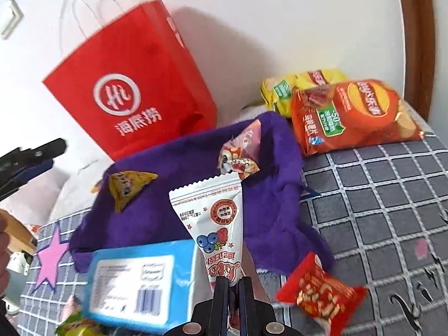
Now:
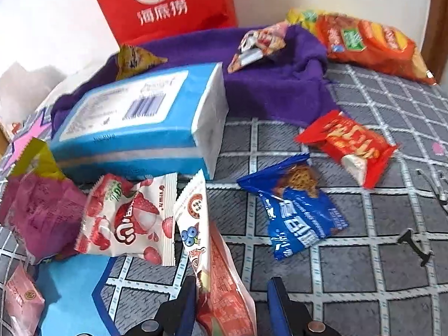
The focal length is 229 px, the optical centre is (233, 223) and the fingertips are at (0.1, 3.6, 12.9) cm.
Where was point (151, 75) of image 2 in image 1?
[145, 249]
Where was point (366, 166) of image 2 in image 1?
[330, 326]
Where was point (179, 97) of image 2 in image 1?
[172, 293]
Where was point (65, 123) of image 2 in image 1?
[89, 293]
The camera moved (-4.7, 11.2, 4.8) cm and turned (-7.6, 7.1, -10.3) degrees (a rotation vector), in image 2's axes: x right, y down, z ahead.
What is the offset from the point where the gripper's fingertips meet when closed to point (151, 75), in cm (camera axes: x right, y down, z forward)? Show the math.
Same point in image 1: (145, 249)
Lens distortion: too large to triangulate
Depth ≈ 16.1 cm
Right of the camera ≈ -7.3 cm
Down from the camera ≈ -13.1 cm
From the fingertips = (right, down, depth) - fingertips = (-7.3, -13.1, 16.1) - (0.1, 3.6, 12.9) = (-7.4, -16.7, 3.2) cm
Between the fingers? no
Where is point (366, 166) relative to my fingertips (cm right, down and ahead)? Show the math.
Same point in image 1: (330, 326)
Lens distortion: too large to triangulate
Depth ≈ 13.5 cm
Right of the camera ≈ 9.1 cm
Down from the camera ≈ -4.0 cm
From the fingertips = (right, down, depth) - fingertips = (9.1, -4.0, 13.5) - (0.1, 3.6, 12.9) = (9.0, -7.6, 0.6) cm
Between the fingers? no
